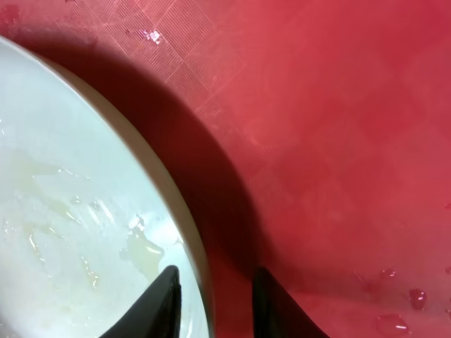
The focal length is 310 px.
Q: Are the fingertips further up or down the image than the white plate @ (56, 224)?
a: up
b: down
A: b: down
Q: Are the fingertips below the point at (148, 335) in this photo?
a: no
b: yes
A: a: no
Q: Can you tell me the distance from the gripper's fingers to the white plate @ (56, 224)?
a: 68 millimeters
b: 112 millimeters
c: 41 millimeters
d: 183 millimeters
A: a: 68 millimeters
